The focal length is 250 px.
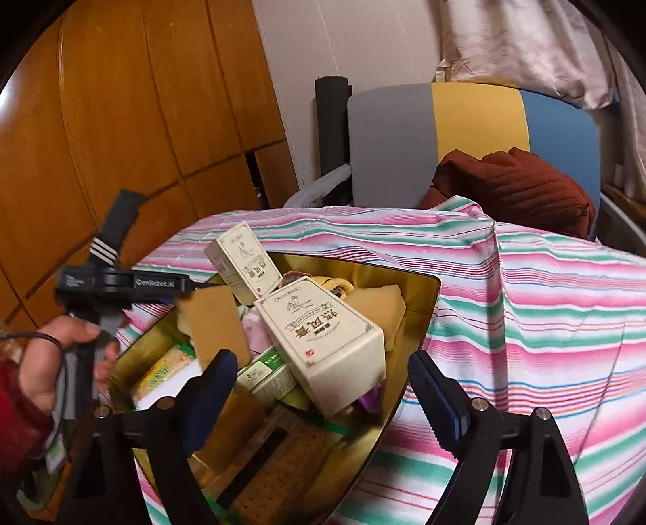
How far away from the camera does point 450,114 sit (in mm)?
666

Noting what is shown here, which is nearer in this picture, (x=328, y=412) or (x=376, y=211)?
(x=328, y=412)

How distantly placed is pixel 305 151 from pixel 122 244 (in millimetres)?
1387

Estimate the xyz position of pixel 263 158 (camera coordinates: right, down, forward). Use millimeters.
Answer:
(-305, -666, 1180)

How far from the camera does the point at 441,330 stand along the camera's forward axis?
219 mm

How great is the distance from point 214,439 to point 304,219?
1.495 feet

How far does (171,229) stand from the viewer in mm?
806

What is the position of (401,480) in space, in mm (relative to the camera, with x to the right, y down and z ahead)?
(53, 131, 121)

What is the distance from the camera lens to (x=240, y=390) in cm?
16.3

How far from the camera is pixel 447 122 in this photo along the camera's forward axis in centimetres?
68.7

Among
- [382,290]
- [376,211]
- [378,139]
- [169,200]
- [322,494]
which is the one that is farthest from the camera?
[378,139]

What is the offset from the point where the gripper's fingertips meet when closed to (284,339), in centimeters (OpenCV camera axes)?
(-2.4, -0.1, 2.4)

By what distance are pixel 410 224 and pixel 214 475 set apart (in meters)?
0.429

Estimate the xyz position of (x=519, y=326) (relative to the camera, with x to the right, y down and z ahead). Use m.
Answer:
(0.197, 0.043, 0.187)

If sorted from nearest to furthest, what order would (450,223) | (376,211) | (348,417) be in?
(348,417) → (450,223) → (376,211)

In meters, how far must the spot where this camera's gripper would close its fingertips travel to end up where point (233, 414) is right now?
0.078

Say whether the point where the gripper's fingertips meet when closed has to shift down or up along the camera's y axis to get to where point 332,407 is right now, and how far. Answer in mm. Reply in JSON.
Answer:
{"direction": "down", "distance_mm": 46}

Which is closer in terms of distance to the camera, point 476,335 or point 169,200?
point 476,335

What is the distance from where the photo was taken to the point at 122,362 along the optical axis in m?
0.212

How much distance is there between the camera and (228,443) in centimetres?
13.2

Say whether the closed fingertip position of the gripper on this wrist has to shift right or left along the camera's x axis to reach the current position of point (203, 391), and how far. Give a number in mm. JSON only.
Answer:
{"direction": "left", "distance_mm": 42}

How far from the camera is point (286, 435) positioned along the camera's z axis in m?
0.148

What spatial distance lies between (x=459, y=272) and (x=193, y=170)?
3.257 feet

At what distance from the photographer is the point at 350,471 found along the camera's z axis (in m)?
0.134

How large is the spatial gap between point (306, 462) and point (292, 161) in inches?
60.47

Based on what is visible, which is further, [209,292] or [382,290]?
[382,290]

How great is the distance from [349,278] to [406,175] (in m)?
0.776
